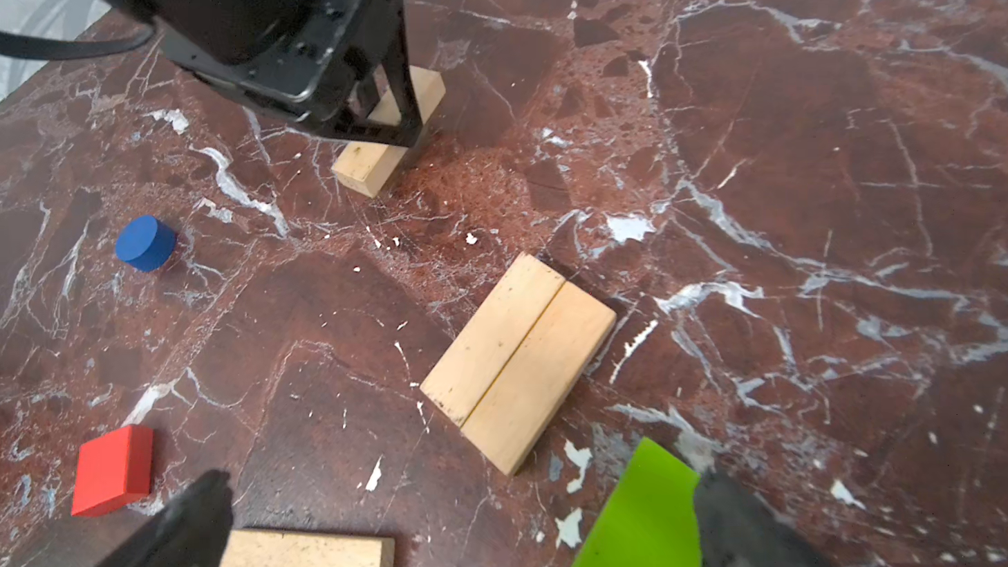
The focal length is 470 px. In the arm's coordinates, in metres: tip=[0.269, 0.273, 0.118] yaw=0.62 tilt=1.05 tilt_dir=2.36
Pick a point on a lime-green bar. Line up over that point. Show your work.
Lime-green bar: at (630, 542)
Spot straight below the gripper: (528, 513)
Offset right in the image: about 0.036 m
Offset up in the image: about -0.008 m
Image right, in the arm's axes = (cos(yaw), sin(yaw)) = (cos(0.62), sin(0.62)) = (0.814, 0.581)
Image up, in the arm's axes = (-sin(yaw), cos(yaw)) = (-0.581, 0.814)
Move = offset right * image right + offset up * image up = 0.036 * (0.814, 0.581) + (-0.008) * (-0.581, 0.814) = (0.034, 0.014) m
Target = tip + move = (0.269, 0.273) + (0.034, 0.014) = (0.303, 0.287) m
Length of the move = sqrt(0.034^2 + 0.014^2) = 0.037 m
Lined up to begin with (within 0.02 m)? 0.037 >= 0.02, so no
